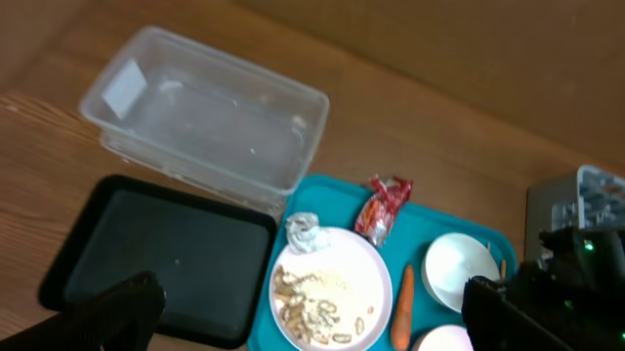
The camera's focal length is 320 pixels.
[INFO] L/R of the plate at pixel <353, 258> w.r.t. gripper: right
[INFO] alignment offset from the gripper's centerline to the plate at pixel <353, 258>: right by 63 mm and down by 265 mm
